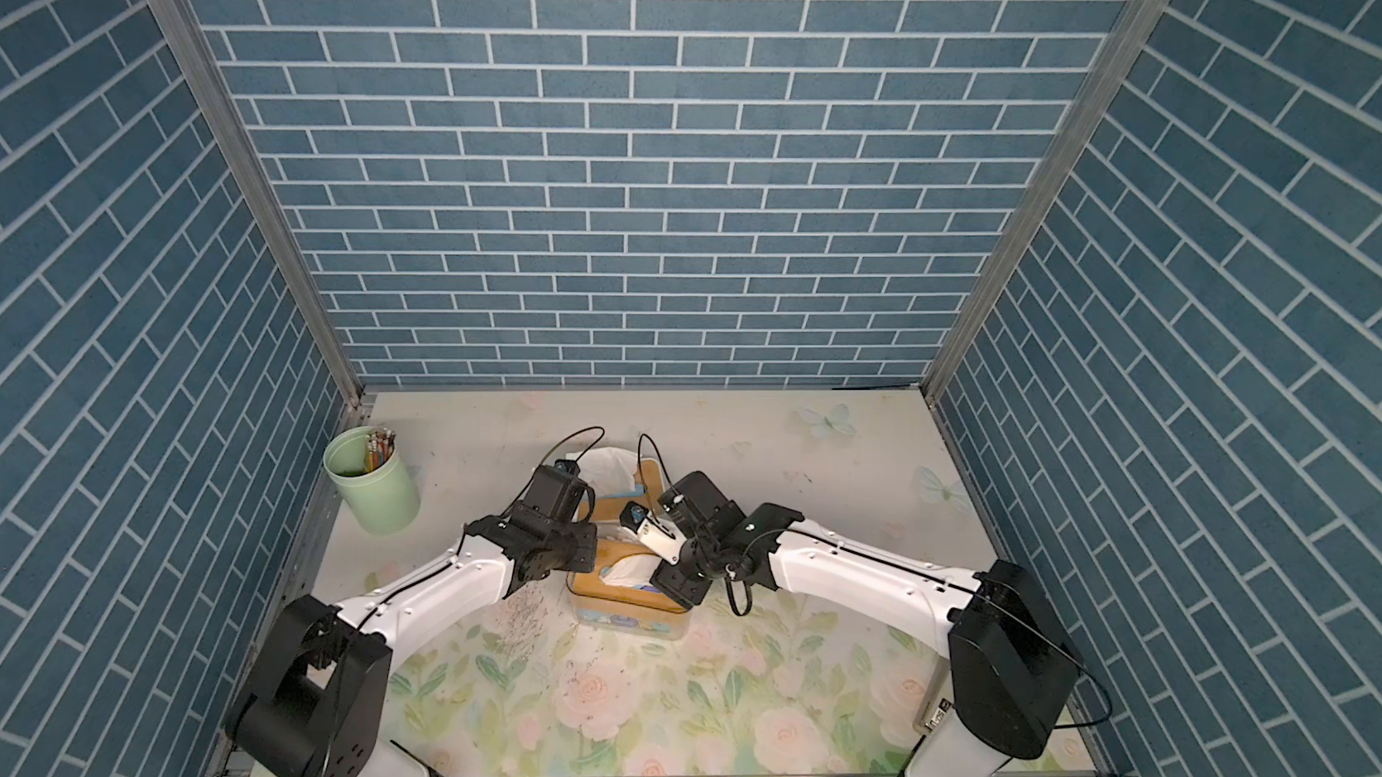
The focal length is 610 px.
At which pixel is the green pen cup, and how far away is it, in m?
(383, 498), 0.926 m
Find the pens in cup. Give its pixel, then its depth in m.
(378, 445), 0.906 m
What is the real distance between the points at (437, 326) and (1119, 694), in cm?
120.0
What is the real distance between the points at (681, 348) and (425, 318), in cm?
48.6
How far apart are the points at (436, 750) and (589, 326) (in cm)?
73.8
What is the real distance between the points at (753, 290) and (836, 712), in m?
0.693
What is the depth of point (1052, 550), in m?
0.940
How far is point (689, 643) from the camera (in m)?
0.908
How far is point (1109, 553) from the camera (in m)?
0.827
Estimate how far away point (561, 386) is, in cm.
127.0
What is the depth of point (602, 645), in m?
0.896
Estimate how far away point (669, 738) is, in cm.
81.6
